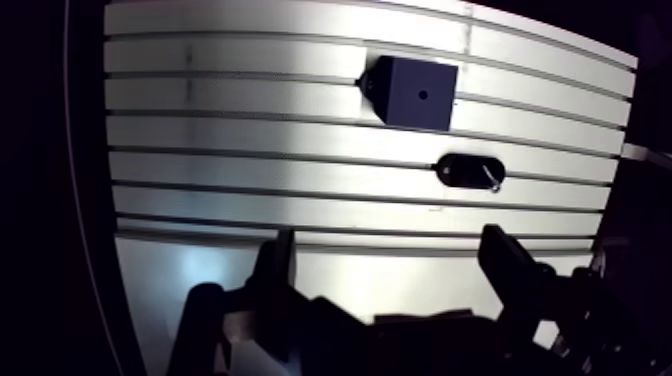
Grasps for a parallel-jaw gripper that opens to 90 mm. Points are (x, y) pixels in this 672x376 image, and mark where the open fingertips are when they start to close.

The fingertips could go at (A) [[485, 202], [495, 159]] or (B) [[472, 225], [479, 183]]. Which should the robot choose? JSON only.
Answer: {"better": "A", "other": "slips"}

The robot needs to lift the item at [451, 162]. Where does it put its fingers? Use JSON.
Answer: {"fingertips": [[463, 191], [504, 184]]}

